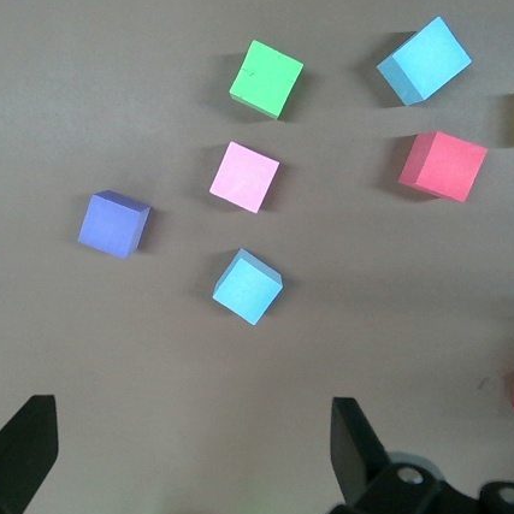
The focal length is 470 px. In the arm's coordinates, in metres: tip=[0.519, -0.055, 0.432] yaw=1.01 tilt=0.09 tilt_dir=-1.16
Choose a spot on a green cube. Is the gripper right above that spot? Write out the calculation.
Green cube: at (266, 76)
Where the gripper would land: (232, 241)
Gap right in the picture ≈ 0.041 m
Gap up in the picture ≈ 0.189 m
Picture right, in the arm's axes = (cos(yaw), sin(yaw)) = (cos(1.01), sin(1.01)) = (0.532, 0.847)
Picture up, in the arm's axes = (-sin(yaw), cos(yaw)) = (-0.847, 0.532)
Move = gap right · picture right + gap up · picture up = 0.041 · (0.532, 0.847) + 0.189 · (-0.847, 0.532) = (-0.138, 0.135) m
New position = tip + move = (0.519, -0.055) + (-0.138, 0.135) = (0.381, 0.080) m
Distance to move = √((-0.138)² + 0.135²) = 0.193 m
Lined up (within 0.02 m)? 0.193 ≥ 0.02, so no
